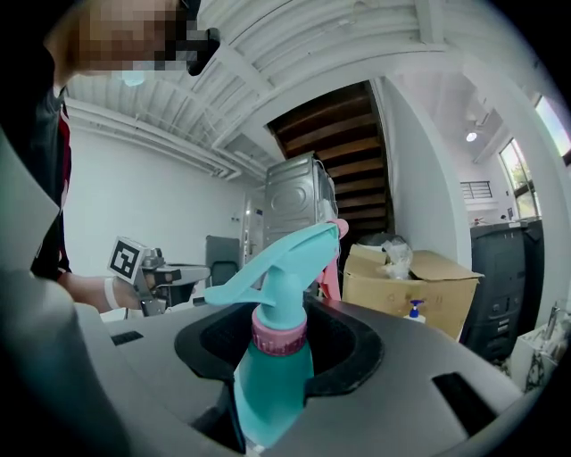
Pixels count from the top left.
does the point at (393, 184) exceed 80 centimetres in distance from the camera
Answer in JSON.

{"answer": true}

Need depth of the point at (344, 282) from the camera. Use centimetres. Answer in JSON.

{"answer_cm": 54}

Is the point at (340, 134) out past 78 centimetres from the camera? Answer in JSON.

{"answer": true}

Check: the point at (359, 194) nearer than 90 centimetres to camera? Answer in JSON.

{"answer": false}

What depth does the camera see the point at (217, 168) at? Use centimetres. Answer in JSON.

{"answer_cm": 210}

